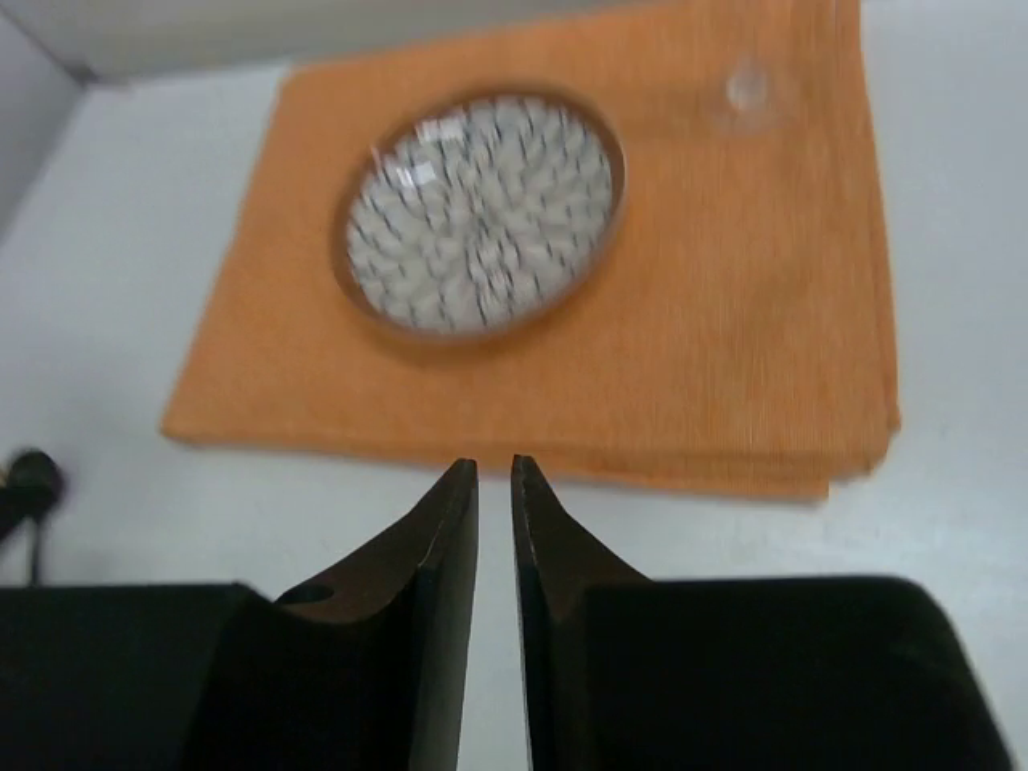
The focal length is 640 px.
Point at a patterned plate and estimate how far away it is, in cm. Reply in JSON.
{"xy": [479, 212], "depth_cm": 44.0}
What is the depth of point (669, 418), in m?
0.336
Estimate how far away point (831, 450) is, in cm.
30.3
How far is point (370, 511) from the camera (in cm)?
39.1
